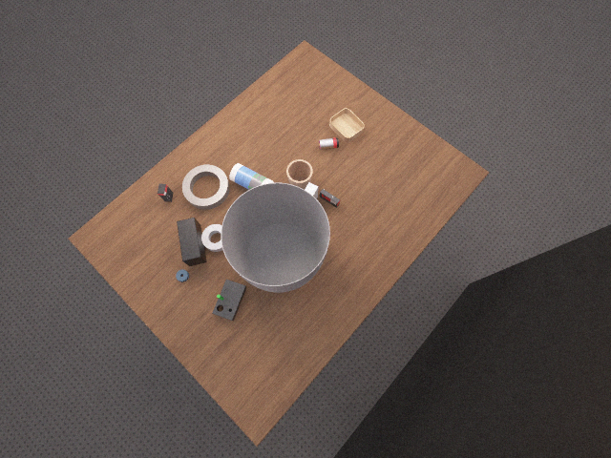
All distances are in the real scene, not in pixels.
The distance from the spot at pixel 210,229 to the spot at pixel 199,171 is 6.3 inches.
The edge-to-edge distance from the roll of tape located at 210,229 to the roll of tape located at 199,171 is 2.0 inches.
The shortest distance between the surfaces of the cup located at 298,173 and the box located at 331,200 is 1.3 inches.
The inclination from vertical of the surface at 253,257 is 90 degrees.
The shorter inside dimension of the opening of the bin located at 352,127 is 2.5 inches.
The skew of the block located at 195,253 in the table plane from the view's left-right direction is 76 degrees.
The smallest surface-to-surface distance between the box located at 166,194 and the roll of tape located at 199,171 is 1.2 inches.
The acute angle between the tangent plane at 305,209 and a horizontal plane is 84 degrees.
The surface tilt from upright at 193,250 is 89 degrees.
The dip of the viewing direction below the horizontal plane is 71 degrees.
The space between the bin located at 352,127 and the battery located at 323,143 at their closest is 0.6 inches.
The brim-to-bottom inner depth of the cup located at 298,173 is 2.7 inches.
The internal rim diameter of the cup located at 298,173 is 2.1 inches.
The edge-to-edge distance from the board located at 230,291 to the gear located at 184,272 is 3.5 inches.
